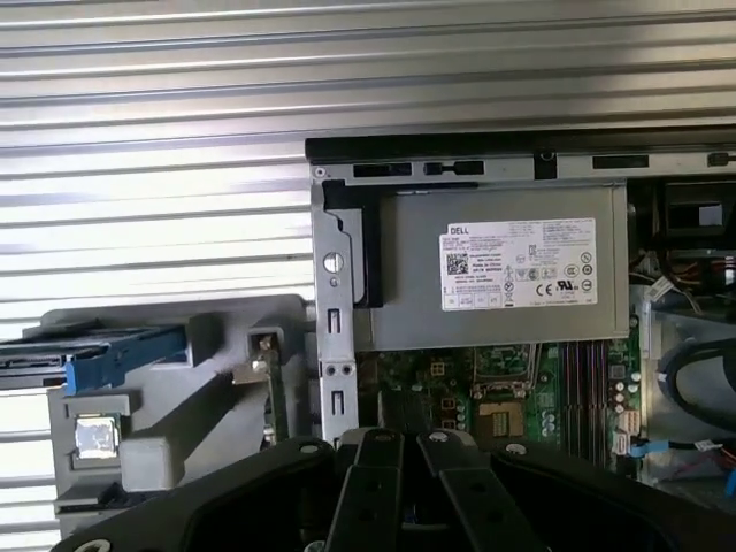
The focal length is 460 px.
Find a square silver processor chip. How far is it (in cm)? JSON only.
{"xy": [96, 431], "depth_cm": 36.3}
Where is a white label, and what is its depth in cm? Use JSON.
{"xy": [520, 263], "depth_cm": 22.4}
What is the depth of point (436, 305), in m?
0.224
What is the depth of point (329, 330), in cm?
20.8
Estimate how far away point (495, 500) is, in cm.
8.4
